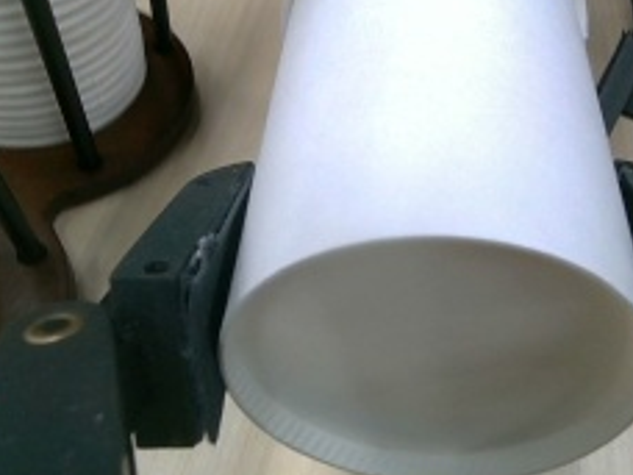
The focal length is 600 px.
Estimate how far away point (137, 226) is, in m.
0.211
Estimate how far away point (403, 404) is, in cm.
7.9
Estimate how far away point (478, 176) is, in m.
0.065
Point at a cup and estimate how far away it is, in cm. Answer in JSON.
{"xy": [440, 237], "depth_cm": 6.0}
